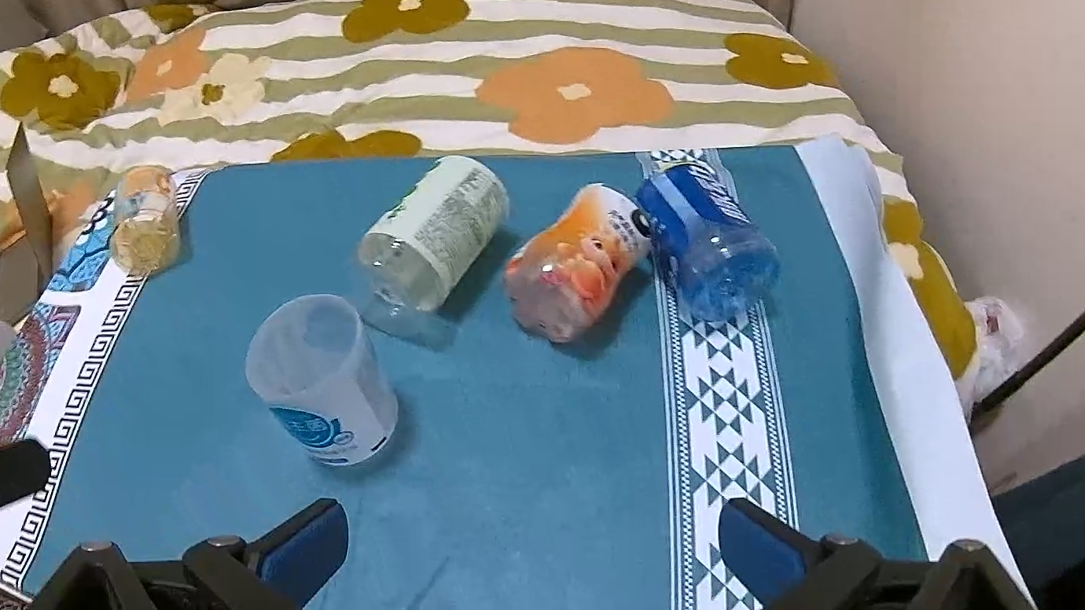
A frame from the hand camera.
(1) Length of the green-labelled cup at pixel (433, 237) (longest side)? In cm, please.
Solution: 10.4 centimetres
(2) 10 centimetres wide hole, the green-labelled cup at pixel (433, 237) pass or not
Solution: yes
